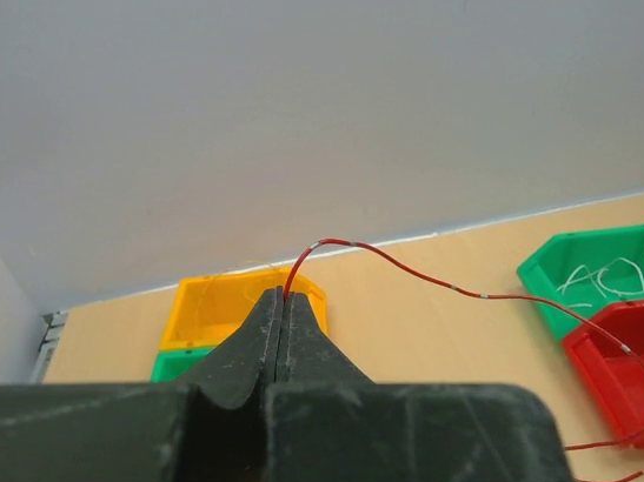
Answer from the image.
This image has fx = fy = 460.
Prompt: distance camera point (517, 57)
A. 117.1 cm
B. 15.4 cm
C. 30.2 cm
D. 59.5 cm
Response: D

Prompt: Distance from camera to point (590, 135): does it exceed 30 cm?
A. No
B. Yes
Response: B

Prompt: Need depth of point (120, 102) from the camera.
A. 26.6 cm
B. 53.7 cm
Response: B

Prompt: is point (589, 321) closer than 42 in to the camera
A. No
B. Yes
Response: B

